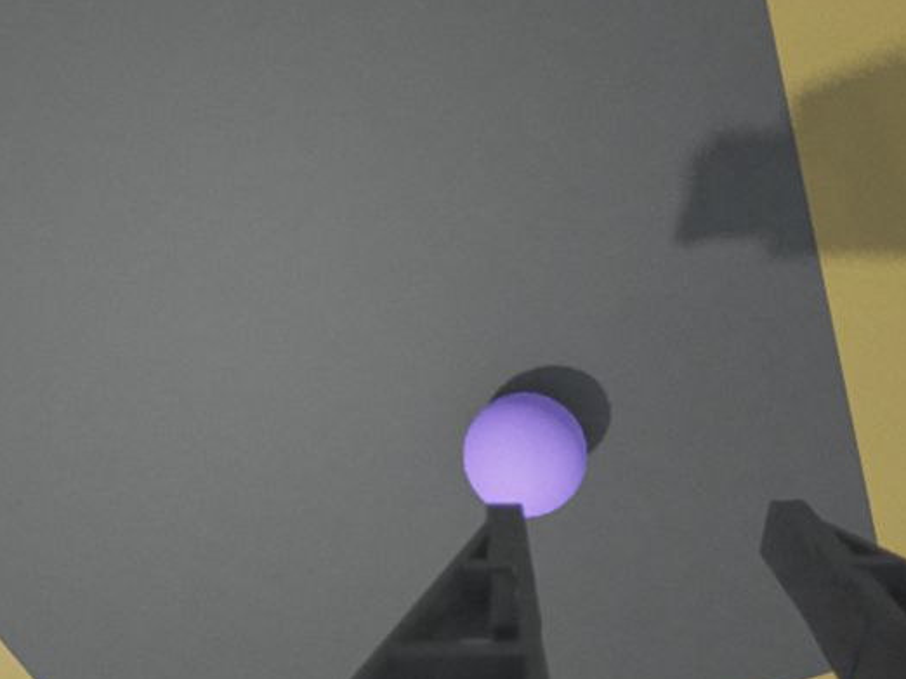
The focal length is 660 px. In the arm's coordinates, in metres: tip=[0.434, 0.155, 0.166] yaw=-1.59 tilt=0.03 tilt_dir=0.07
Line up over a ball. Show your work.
Ball: at (525, 452)
Going straight down, the gripper lands at: (543, 310)
Gap right in the image ≈ -0.009 m
Gap up in the image ≈ -0.035 m
Image right, in the arm's axes = (cos(yaw), sin(yaw)) = (cos(-1.59), sin(-1.59)) = (-0.019, -1.000)
Image up, in the arm's axes = (-sin(yaw), cos(yaw)) = (1.000, -0.019)
Move = gap right · image right + gap up · image up = -0.009 · (-0.019, -1.000) + (-0.035) · (1.000, -0.019) = (-0.035, 0.010) m
New position = tip + move = (0.434, 0.155) + (-0.035, 0.010) = (0.399, 0.165) m
Distance to move = √((-0.035)² + 0.010²) = 0.036 m
Lined up to begin with (within 0.02 m)? 0.036 ≥ 0.02, so no
